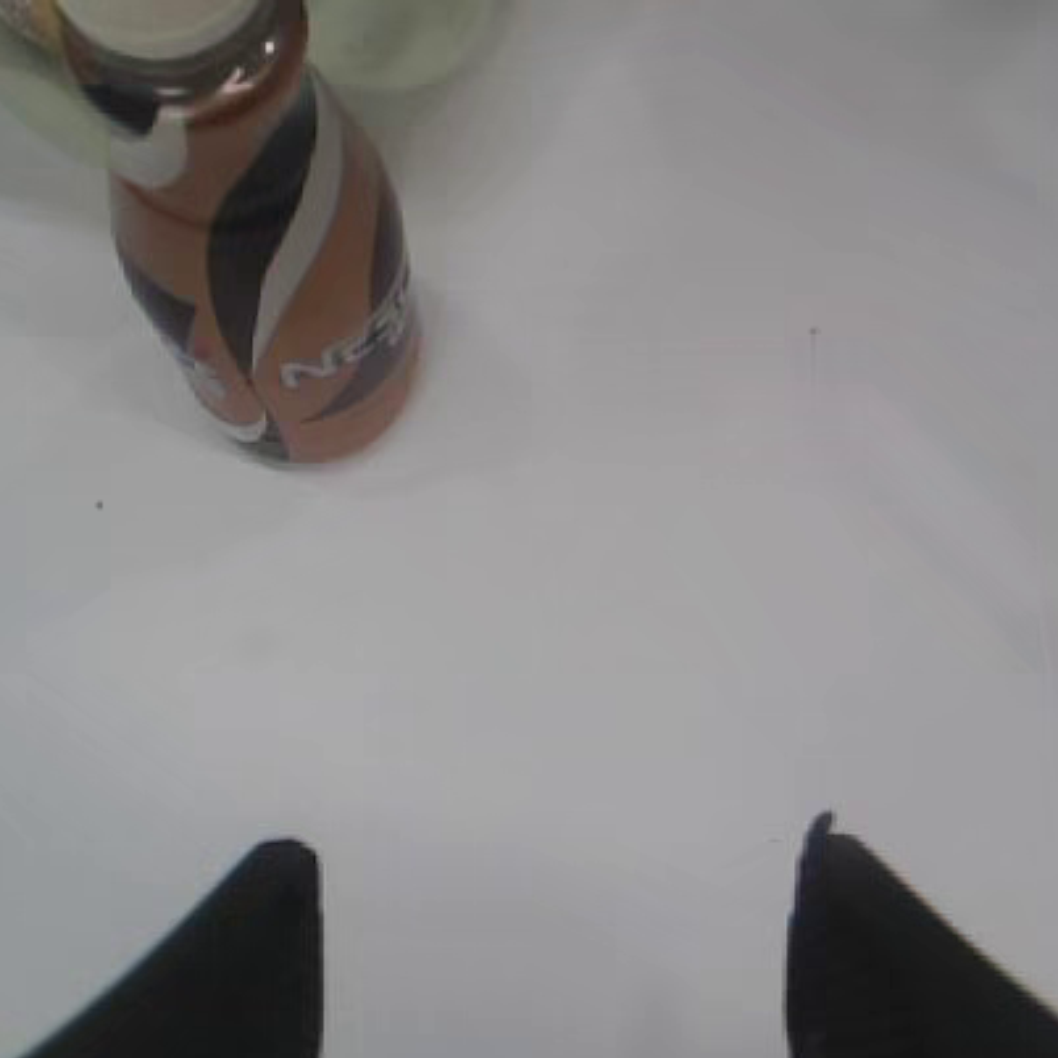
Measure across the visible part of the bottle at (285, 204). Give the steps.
Physical size ~ 5.2 cm
Endpoints: (118, 252), (384, 177)
Size in pixels = sqrt((384 - 118)**2 + (252 - 177)**2) = 276 px
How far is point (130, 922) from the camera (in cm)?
30.3
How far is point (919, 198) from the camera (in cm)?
35.2
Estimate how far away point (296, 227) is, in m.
0.23
